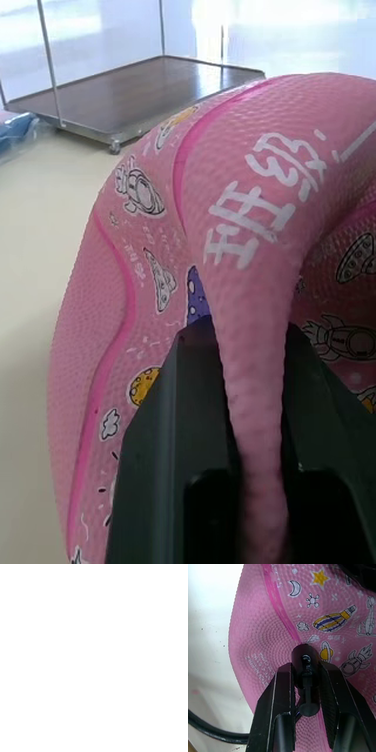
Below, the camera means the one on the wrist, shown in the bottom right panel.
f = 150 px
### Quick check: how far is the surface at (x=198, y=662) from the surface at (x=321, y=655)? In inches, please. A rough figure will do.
It's about 5 inches.

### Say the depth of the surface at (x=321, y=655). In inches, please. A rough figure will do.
It's roughly 4 inches from the lens.

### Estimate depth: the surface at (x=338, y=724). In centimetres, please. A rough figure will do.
The depth is 6 centimetres.

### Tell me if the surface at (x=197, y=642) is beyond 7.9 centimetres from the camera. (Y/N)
Y

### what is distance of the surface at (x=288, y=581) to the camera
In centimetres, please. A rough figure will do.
The depth is 8 centimetres.

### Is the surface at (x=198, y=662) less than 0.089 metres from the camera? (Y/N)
N

